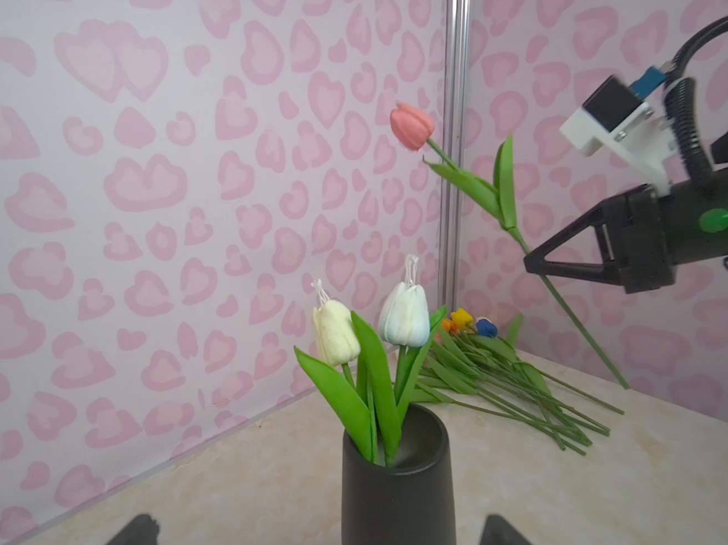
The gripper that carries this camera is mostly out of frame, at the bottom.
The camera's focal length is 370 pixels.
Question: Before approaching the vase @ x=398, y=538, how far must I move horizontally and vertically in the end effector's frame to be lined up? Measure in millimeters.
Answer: 56 mm to the right / 135 mm down

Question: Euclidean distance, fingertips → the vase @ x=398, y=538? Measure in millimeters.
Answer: Roughly 174 mm

